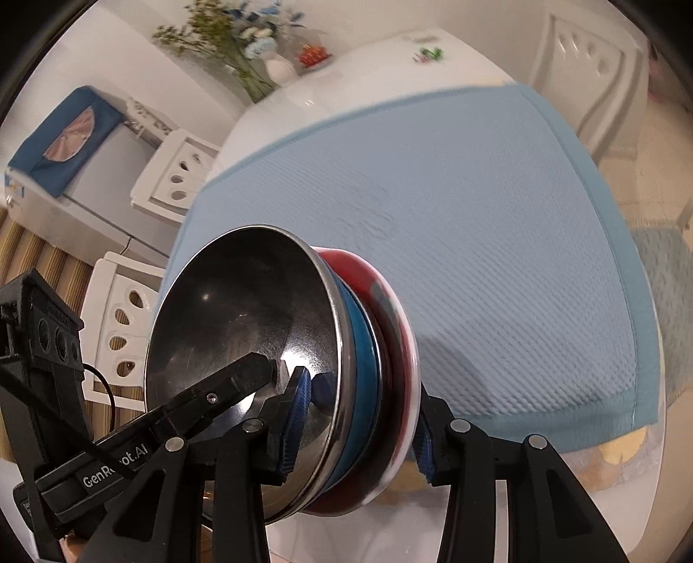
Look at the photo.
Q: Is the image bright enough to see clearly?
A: Yes, the room is well lit, though the image is a little soft.
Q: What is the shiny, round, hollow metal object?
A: Bowl
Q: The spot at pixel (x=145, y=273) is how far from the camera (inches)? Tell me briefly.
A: Its depth is about 21.5 inches.
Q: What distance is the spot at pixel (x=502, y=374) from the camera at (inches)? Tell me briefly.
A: Maybe 7.0 inches.
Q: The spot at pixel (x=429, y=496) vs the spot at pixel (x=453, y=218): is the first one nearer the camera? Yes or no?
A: yes
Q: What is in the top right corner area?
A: It is a white chair with cut-outs in its backrest.
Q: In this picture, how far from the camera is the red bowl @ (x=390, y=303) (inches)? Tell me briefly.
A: It's about 3.9 inches away.
